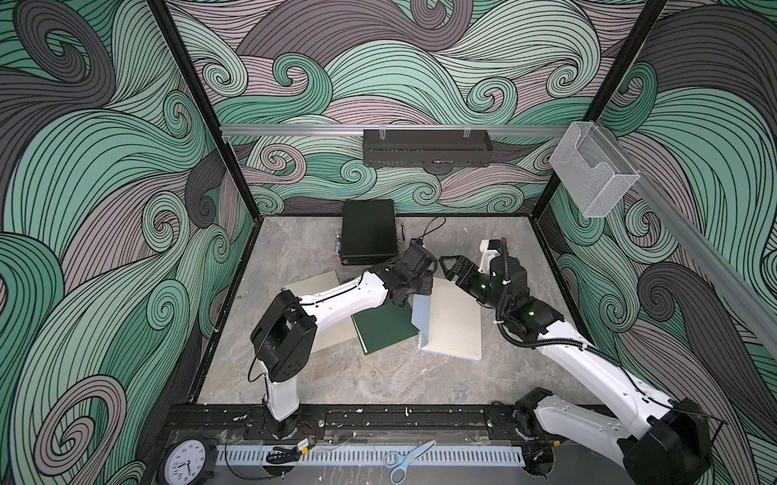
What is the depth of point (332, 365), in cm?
84.8
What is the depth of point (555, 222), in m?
1.150
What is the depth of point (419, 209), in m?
1.263
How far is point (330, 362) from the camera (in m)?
0.852
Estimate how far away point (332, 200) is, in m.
1.265
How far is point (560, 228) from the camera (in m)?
1.119
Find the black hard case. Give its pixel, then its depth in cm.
(367, 226), 118.1 cm
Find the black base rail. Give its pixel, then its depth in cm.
(502, 417), 75.6 cm
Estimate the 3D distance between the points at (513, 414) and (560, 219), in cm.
72.7
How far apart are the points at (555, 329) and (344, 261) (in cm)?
69.0
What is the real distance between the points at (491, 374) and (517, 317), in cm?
36.4
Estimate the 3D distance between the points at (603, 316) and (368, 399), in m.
0.753
